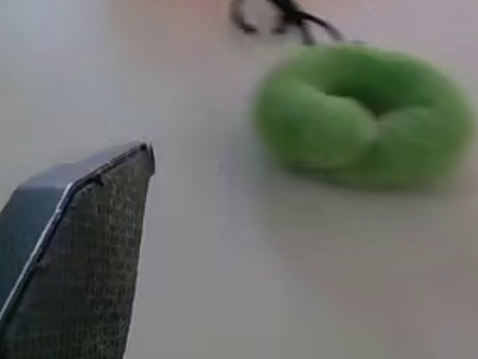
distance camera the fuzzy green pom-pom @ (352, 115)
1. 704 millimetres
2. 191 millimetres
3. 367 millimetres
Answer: 2
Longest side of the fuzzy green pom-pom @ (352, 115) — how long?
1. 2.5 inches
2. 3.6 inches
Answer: 1
